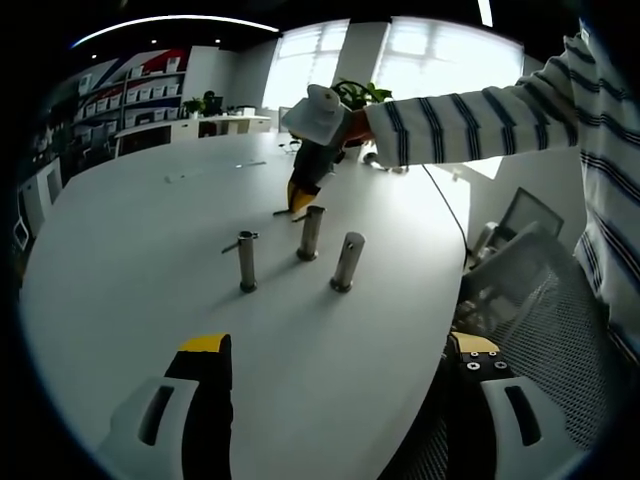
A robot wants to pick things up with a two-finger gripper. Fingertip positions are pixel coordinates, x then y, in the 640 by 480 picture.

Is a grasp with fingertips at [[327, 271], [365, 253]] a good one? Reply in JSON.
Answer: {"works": true}

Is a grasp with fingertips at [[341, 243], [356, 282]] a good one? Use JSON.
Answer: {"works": true}

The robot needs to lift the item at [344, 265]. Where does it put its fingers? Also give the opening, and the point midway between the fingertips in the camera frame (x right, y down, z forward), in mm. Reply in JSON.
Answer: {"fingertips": [[329, 254], [366, 267]], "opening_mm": 41, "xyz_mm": [14, 17, 219]}

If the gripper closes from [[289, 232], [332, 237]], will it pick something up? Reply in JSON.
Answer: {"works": true}

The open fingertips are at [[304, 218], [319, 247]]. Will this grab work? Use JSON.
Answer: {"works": true}

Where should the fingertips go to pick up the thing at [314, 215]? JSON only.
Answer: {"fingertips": [[290, 231], [328, 228]]}

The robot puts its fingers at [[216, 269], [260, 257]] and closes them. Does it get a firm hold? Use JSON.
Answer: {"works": true}

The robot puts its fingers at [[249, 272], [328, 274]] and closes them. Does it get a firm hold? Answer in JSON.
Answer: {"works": false, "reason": "finger_hits_object"}

